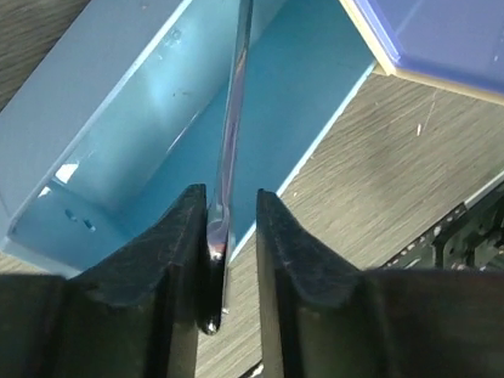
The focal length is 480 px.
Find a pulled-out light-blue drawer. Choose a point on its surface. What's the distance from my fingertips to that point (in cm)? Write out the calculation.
Where the fingertips would meet: pixel (228, 196), depth ~ 14.9 cm
Pulled-out light-blue drawer: pixel (112, 127), depth ~ 20.2 cm
Ahead = object depth - fingertip depth = 20.2 - 14.9 = 5.3 cm
Right of the fingertips ~ -5.0 cm
Down from the fingertips ~ -2.3 cm
Straight-line distance = sqrt(ahead**2 + right**2 + down**2) = sqrt(5.3**2 + (-5.0)**2 + (-2.3)**2) = 7.6 cm
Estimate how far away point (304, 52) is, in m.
0.197
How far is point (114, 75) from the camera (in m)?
0.131
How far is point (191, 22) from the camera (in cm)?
20.6
